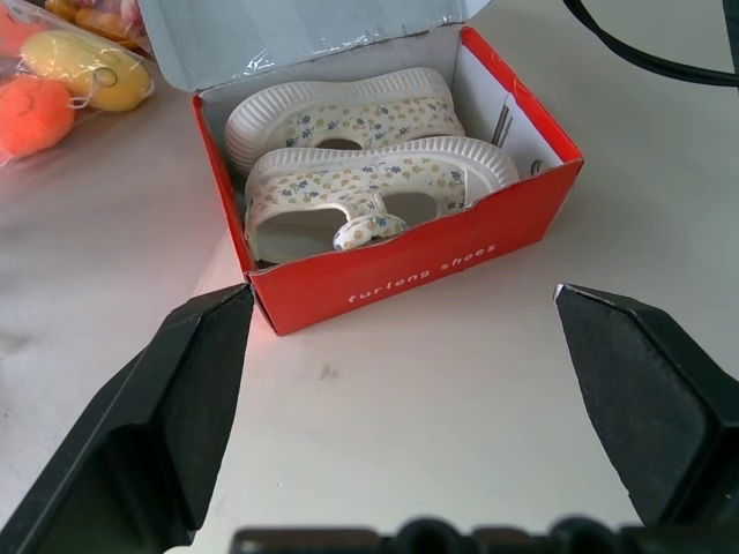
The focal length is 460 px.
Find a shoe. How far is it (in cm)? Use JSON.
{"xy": [401, 106], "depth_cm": 28.4}
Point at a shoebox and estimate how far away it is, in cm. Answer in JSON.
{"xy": [222, 51], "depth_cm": 26.9}
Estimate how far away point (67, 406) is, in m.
0.24
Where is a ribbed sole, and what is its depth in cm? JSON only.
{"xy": [260, 112], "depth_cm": 26.1}
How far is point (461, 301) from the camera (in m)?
0.27
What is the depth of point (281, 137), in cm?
26.4
